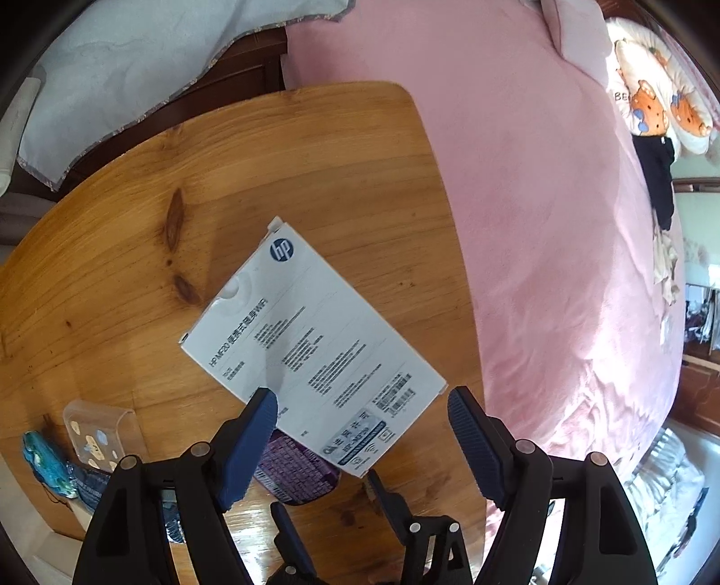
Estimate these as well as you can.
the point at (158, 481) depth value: 6 cm
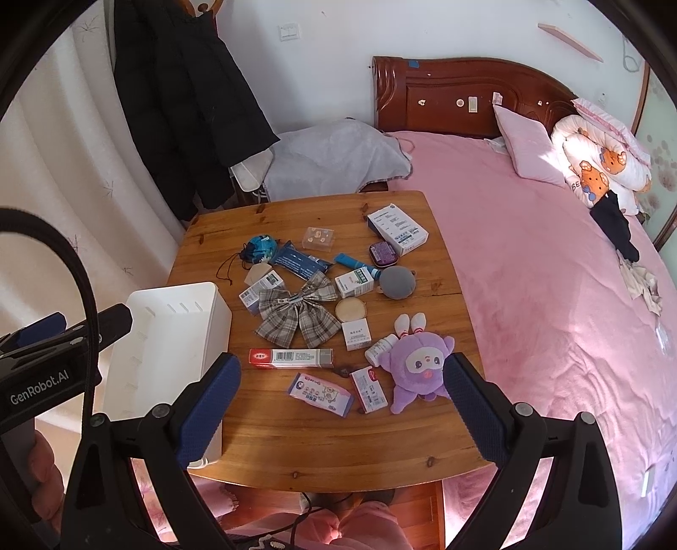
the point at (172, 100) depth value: 47 cm
